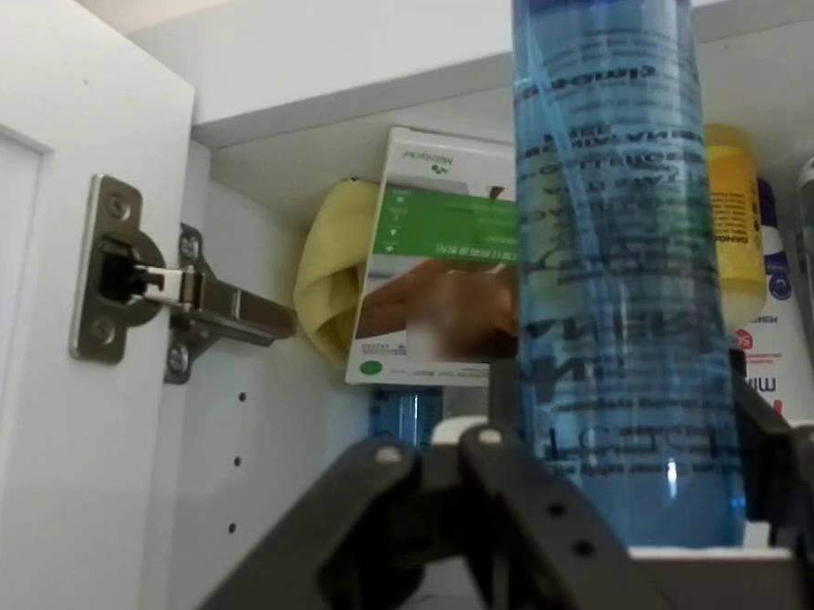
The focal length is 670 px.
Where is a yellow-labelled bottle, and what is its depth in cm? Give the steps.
Pixel: (725, 139)
Edges: (727, 126), (746, 323)
Span in pixels = sqrt((746 - 727)^2 + (323 - 126)^2) = 198 px
Physical span ≈ 8.3 cm
Distance = focal length * physical span / span in pixels = 670 * 8.3 / 198 = 28.1 cm
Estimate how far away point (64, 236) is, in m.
0.216
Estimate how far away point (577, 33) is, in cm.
14.8
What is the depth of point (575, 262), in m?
0.139
